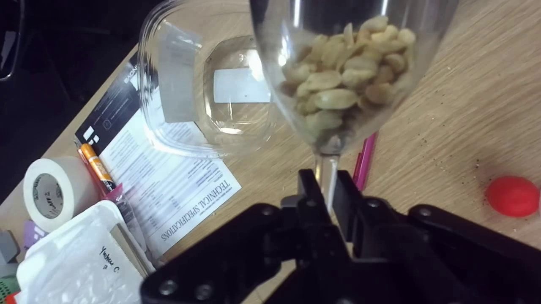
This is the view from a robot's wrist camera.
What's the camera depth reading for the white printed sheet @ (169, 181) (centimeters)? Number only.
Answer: 52.8
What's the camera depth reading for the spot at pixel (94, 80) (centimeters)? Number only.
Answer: 184.6
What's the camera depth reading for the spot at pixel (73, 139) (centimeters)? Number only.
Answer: 61.9
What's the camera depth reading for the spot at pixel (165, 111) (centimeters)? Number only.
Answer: 41.9
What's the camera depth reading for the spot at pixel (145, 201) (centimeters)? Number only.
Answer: 55.5
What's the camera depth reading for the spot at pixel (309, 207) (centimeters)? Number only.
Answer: 12.5
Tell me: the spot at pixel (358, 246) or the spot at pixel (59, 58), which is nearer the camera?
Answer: spot at pixel (358, 246)
